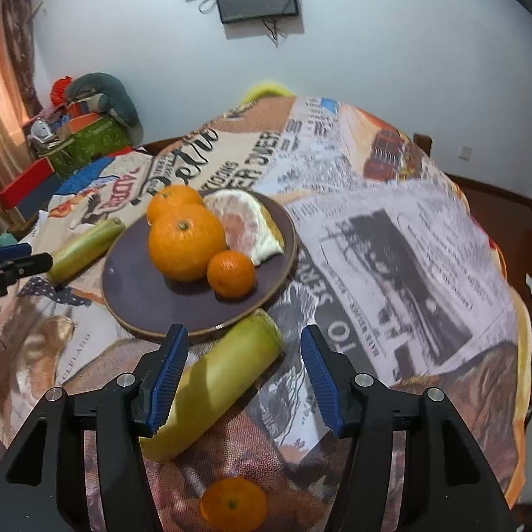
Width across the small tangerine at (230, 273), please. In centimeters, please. 3.5 cm.
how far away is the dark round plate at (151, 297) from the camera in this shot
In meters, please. 0.219 m.
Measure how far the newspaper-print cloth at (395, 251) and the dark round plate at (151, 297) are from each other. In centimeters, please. 23.3 cm.
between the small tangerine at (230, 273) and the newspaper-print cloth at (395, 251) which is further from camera The newspaper-print cloth.
